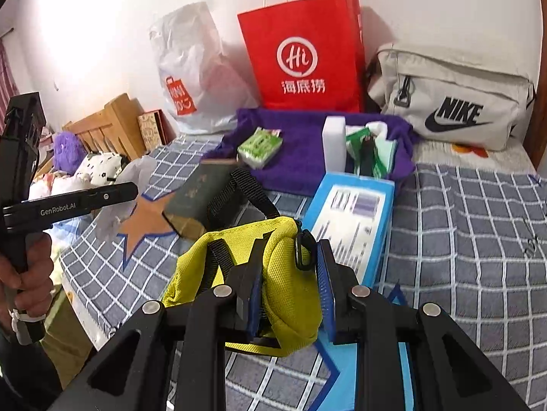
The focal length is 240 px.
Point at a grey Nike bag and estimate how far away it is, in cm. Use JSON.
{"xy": [456, 97], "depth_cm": 32.4}
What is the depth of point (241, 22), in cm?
39.9
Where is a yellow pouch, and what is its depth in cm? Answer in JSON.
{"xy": [290, 292], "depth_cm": 10.1}
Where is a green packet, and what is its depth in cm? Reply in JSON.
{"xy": [256, 152], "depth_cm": 40.4}
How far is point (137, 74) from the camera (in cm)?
73.4
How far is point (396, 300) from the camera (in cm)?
21.2
